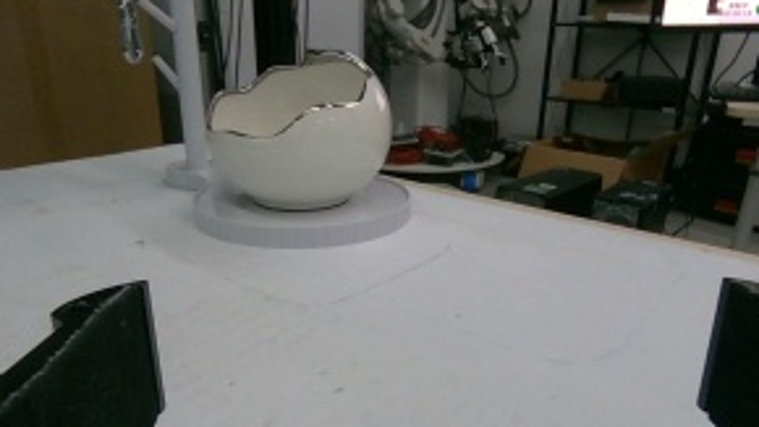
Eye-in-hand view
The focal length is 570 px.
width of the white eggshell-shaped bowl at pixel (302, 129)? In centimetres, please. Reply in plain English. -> The estimated width of the white eggshell-shaped bowl at pixel (302, 129) is 12.1 centimetres.
